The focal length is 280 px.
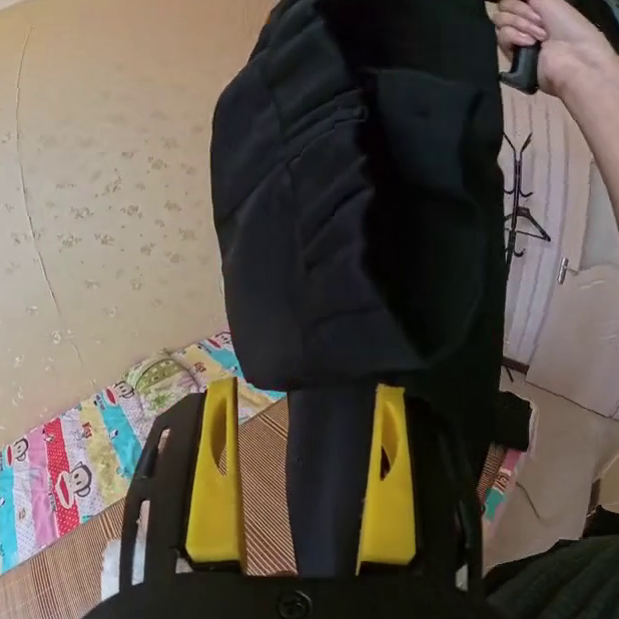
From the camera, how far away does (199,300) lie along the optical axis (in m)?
1.469

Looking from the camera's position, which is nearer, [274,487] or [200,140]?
[274,487]

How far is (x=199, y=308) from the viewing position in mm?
1473

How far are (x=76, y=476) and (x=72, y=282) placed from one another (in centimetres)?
79.5

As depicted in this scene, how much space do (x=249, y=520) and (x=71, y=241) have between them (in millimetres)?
1275

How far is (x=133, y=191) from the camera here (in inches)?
43.88

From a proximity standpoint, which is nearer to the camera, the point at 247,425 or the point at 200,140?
the point at 247,425

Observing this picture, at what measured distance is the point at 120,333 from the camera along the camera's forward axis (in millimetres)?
1180

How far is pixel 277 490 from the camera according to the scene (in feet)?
2.110

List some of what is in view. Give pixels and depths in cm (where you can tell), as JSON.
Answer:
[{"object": "brown mat", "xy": [52, 587]}, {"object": "bed", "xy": [72, 517], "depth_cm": 50.6}, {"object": "black pants", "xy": [363, 196]}]

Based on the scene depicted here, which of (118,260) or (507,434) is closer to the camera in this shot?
(507,434)

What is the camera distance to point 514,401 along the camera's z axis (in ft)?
2.716

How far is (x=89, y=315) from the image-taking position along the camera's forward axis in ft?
3.481

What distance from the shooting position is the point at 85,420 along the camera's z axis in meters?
0.932

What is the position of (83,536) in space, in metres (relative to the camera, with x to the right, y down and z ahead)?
(-0.657, 0.579, 0.453)

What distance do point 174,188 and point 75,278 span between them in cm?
61.0

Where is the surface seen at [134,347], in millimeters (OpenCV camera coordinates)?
(-863, 142, 1237)

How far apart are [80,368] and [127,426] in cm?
43.7
